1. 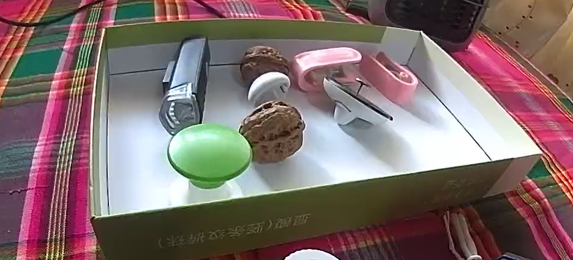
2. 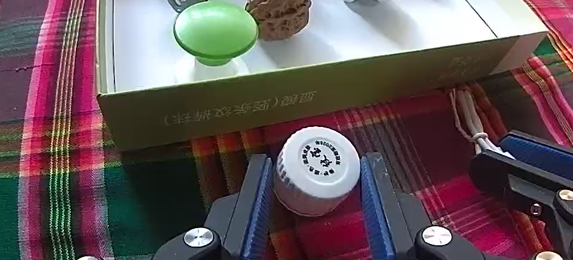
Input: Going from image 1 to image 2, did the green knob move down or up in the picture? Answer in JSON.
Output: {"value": "up"}
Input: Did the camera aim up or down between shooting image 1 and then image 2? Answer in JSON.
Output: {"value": "down"}
